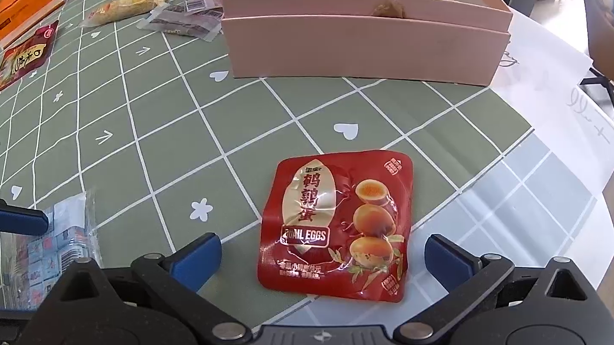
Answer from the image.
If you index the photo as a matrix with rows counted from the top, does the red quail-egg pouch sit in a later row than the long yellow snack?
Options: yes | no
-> yes
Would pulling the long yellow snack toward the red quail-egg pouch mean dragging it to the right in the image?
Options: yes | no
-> yes
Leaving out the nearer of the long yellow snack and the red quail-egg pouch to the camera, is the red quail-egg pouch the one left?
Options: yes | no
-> no
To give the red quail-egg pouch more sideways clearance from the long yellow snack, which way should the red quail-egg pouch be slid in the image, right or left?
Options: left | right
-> right
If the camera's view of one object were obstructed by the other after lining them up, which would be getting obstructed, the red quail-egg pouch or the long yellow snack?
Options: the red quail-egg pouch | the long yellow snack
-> the long yellow snack
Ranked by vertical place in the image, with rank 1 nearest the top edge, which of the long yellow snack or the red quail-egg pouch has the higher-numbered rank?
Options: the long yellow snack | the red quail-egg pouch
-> the red quail-egg pouch
